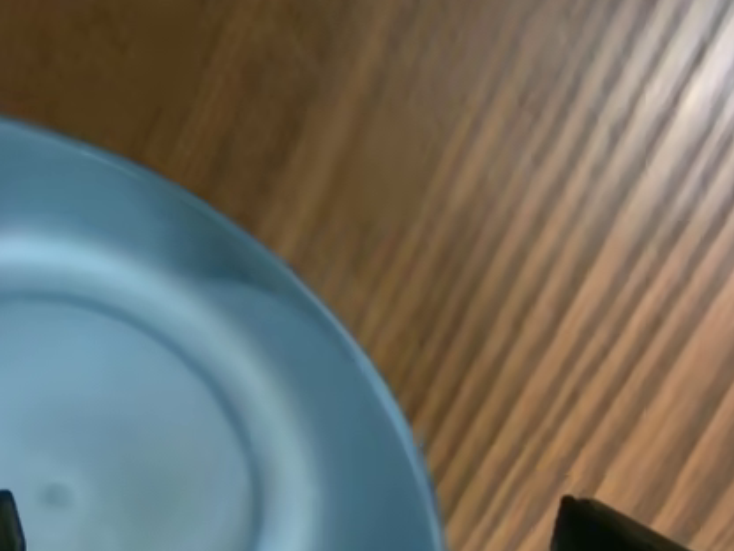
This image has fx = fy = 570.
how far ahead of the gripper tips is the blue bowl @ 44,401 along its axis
55 mm
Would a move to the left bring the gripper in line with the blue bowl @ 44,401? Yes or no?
yes
